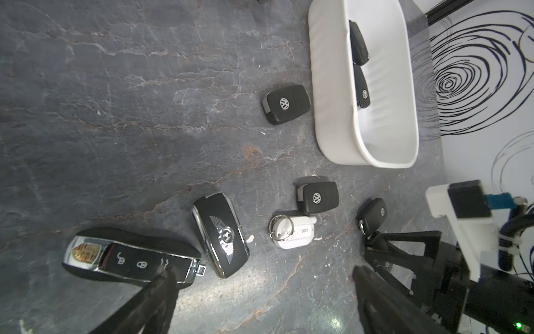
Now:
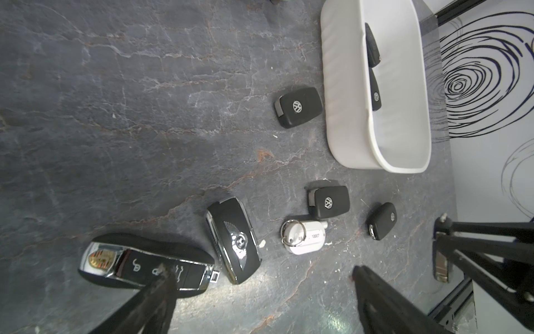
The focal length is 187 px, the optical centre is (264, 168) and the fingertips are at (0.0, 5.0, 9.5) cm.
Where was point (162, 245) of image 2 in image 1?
[147, 240]
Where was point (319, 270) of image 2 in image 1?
[309, 265]
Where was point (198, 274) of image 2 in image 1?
[184, 267]
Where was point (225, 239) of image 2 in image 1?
[212, 234]
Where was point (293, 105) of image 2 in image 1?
[280, 102]
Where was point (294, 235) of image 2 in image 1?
[282, 229]
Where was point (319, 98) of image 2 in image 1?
[307, 95]
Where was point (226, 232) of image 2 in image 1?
[212, 226]
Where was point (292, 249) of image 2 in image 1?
[281, 244]
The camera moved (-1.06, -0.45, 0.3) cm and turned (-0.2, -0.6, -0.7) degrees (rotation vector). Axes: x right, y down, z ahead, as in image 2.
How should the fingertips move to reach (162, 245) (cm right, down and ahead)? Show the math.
In image 1: (147, 240)
Lens distortion: small
Corrected for the turn = (147, 240) rotated by (0.2, 0.6, 0.7) degrees = (149, 237)
Disparity in x = 149 − 162 = -13 px
Pixels from centre = 149 − 264 = -115 px
Depth = (focal length × move right − pixels from centre × move ahead) / disparity = (187 × (-1.06) − (-115) × 0.3) / (-13) = (-198.22 − (-34.5)) / (-13) = -163.72 / (-13) = 12.6 cm
Right of the camera ≈ -6.9 cm
Down from the camera ≈ 4.9 cm
From the fingertips = (right, down, depth) − fingertips = (-6.9, 4.9, 12.6) − (0.0, 5.0, 9.5) = (-6.9, -0.1, 3.1) cm
Between the fingers? no
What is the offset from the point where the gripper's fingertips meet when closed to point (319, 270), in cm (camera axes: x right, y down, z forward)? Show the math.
In image 1: (309, 265)
Lens distortion: small
Corrected for the turn = (309, 265) rotated by (0.2, 0.6, 0.7) degrees = (310, 265)
Disparity in x = 310 − 319 = -9 px, too small to triangulate
Depth ≈ 22.1 cm
Right of the camera ≈ 6.5 cm
Down from the camera ≈ 11.3 cm
From the fingertips = (right, down, depth) − fingertips = (6.5, 11.3, 22.1) − (0.0, 5.0, 9.5) = (6.5, 6.3, 12.6) cm
Between the fingers? no
